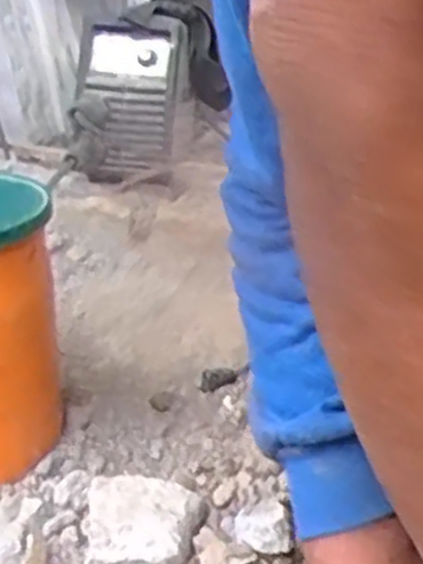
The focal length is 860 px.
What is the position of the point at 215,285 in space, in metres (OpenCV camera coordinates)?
(0.005, 0.003, 0.994)

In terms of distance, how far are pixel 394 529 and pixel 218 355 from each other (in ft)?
1.743

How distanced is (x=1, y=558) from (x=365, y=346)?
47.6 centimetres

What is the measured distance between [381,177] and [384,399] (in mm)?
73

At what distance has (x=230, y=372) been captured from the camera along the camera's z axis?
2.783ft

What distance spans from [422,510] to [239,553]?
1.214 ft

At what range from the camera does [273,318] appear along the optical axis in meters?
0.376

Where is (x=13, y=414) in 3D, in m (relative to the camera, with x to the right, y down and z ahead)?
(-0.158, 0.105, 0.729)

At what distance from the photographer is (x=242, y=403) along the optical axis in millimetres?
815

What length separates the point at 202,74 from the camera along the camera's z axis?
4.631 ft

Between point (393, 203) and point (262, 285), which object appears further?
point (262, 285)

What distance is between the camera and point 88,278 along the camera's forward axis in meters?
1.102

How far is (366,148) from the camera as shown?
0.604 feet

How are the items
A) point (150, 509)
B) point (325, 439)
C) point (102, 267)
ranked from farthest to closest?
point (102, 267), point (150, 509), point (325, 439)

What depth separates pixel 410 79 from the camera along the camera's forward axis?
17.2 cm

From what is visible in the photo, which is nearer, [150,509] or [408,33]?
[408,33]

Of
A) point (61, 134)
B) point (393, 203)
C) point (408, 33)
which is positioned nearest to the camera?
point (408, 33)

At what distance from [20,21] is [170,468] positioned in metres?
1.062

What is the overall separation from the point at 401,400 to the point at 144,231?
3.066 ft

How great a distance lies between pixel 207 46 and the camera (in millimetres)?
1311

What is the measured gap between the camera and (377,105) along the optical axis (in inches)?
6.98

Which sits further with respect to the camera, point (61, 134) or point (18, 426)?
point (61, 134)

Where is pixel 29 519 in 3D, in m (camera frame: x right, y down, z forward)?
(-0.132, 0.172, 0.669)
